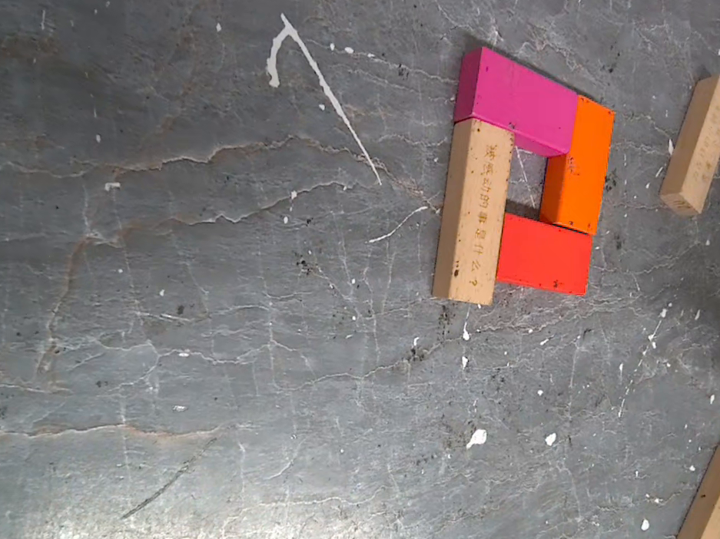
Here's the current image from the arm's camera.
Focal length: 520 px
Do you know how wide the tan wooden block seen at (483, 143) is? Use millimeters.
28 mm
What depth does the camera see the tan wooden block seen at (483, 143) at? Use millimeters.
228 mm
